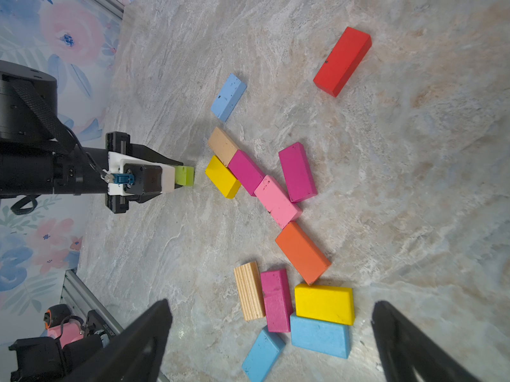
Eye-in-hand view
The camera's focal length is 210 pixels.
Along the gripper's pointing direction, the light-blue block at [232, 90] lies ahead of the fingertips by 28 cm.
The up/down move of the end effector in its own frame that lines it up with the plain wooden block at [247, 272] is 12 cm down.
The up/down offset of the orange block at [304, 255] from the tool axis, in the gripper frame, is 7 cm down.
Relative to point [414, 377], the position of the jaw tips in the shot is higher.
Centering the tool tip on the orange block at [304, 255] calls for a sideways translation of 3 cm right.
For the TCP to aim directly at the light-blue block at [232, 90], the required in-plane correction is 7 cm left and 7 cm up.
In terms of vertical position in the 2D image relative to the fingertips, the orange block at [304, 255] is further up.
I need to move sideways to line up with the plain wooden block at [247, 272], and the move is 4 cm left.
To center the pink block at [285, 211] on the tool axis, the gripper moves 1 cm right and 4 cm down.
